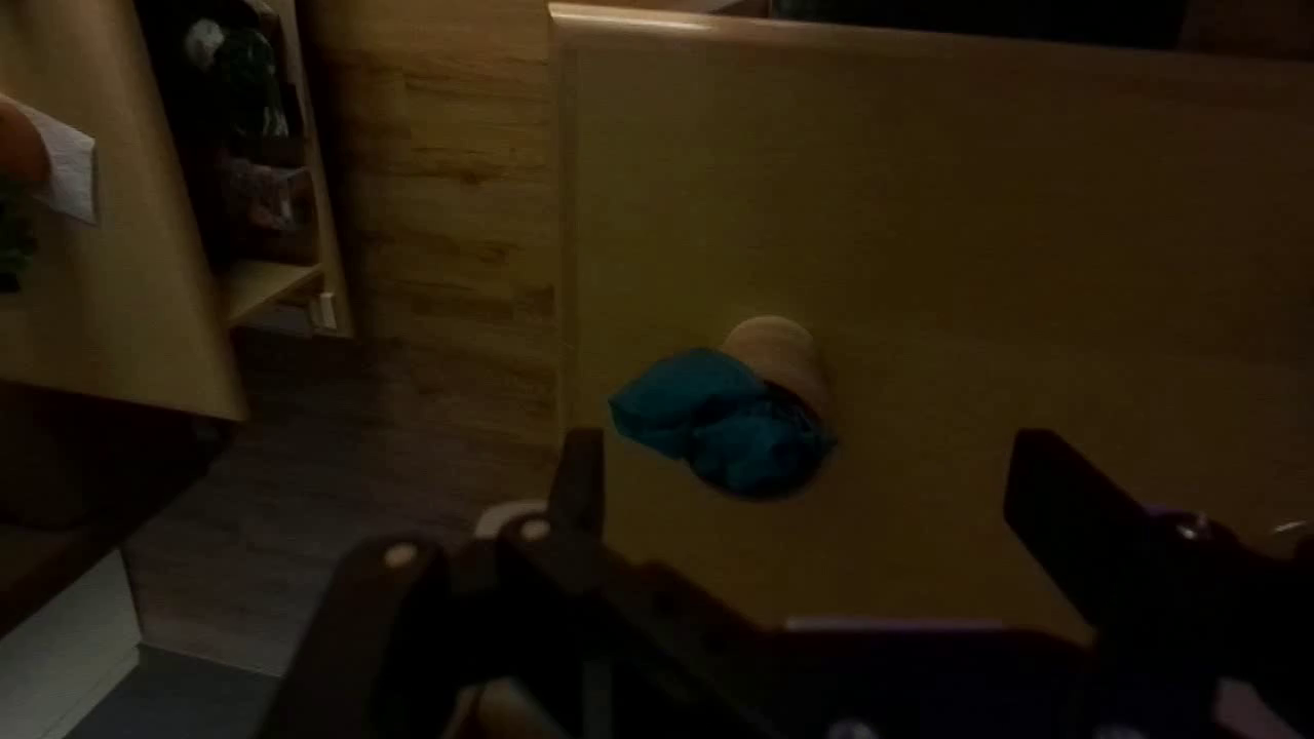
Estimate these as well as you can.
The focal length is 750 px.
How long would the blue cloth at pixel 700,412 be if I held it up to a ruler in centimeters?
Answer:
About 13.2 centimetres.
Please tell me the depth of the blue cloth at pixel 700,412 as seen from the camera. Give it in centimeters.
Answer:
About 48.9 centimetres.
